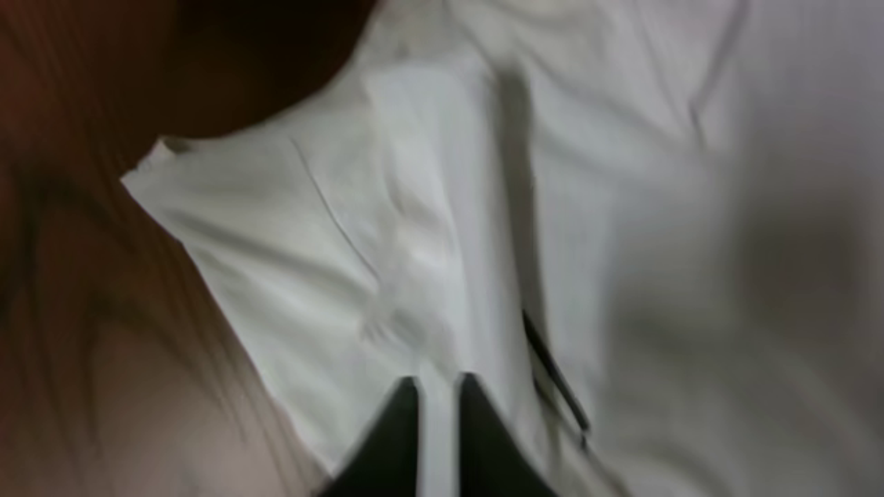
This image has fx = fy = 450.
Input: Compute the distance along the gripper's forward axis from the finger tips to the white fabric seen at (667, 122).
A: 25.2 cm B: 17.8 cm C: 8.9 cm D: 12.6 cm
Output: B
Input: Tell me the horizontal and vertical moves to align the end effector with the white fabric seen at (667, 122).
A: right: 12.4 cm, down: 3.2 cm B: right: 12.4 cm, up: 3.2 cm C: left: 12.4 cm, up: 3.2 cm D: left: 12.4 cm, down: 3.2 cm
Output: B
